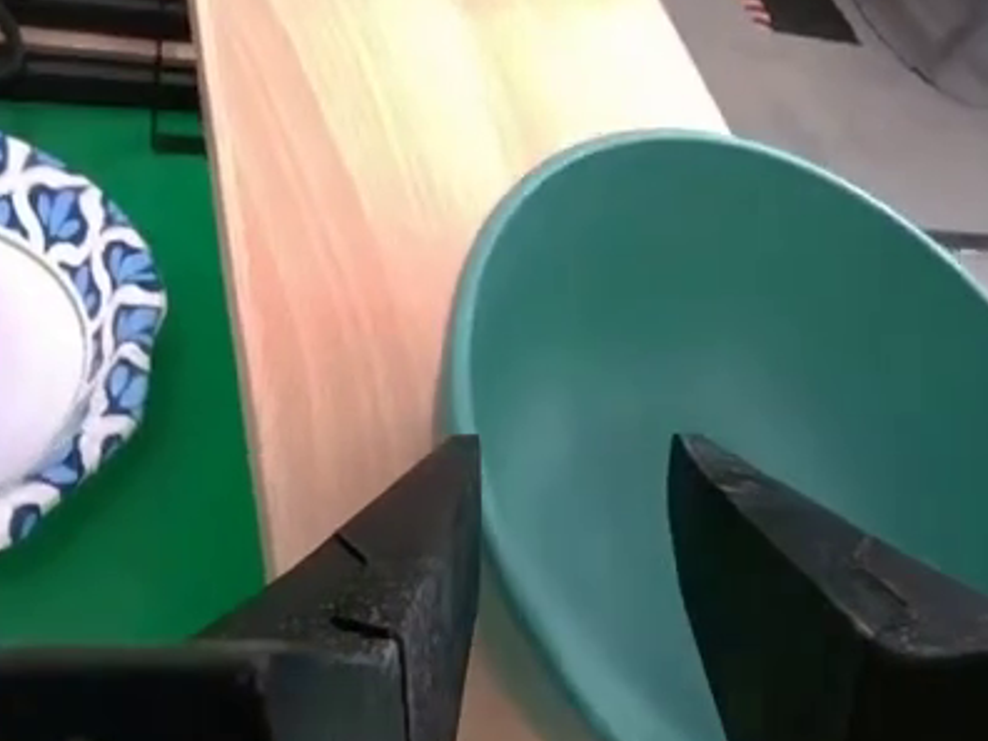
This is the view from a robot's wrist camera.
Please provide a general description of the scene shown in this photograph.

A green bowl rests at an angle on a light wooden surface, with the two dark fingers of a gripper in the foreground. To the left, a round dish with a decorated rim lies on a green surface. A grey area is visible in the upper right corner.

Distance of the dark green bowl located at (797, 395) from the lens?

19.9 centimeters

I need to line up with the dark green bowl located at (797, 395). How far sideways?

right: 5.9 centimeters

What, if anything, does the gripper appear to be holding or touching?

The gripper does not clearly hold anything, although its open fingers are positioned on either side of the rim of a green bowl.

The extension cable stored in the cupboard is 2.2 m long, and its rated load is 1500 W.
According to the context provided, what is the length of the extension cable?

The extension cable is 2.2 m long.

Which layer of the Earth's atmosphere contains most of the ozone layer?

The stratosphere

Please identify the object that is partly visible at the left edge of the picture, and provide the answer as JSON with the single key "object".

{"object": "white dish with a blue and white patterned rim"}

